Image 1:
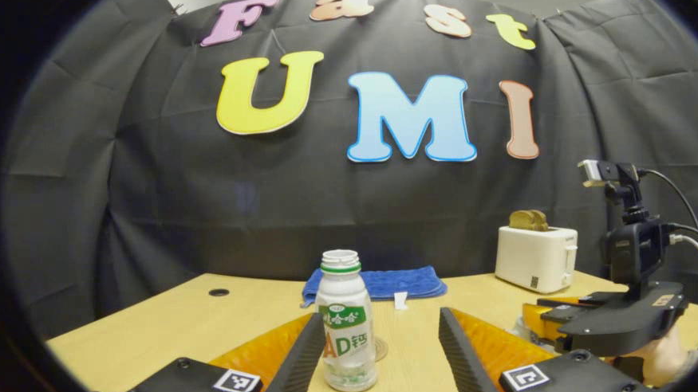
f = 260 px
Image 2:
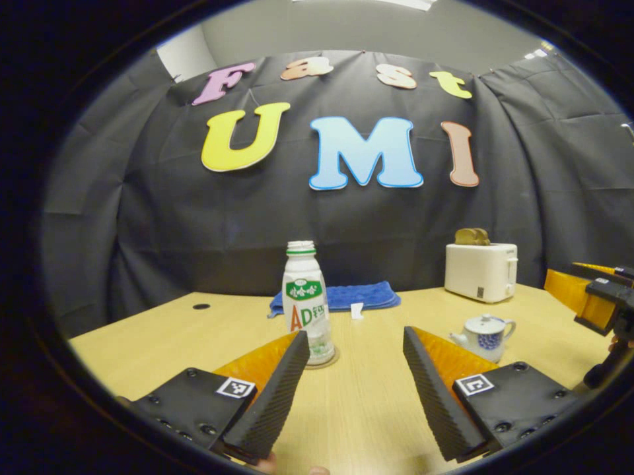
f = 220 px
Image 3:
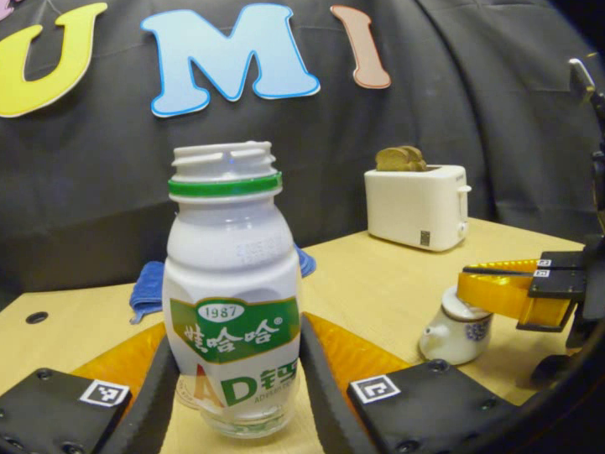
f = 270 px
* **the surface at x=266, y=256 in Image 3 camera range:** 89 millimetres.
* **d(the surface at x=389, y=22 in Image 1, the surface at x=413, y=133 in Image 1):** 515 millimetres.
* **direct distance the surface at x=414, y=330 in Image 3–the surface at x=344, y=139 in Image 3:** 477 millimetres.
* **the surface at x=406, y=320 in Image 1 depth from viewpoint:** 427 millimetres.
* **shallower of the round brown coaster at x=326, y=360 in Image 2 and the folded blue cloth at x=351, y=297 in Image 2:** The round brown coaster.
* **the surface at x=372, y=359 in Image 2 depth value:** 266 millimetres.
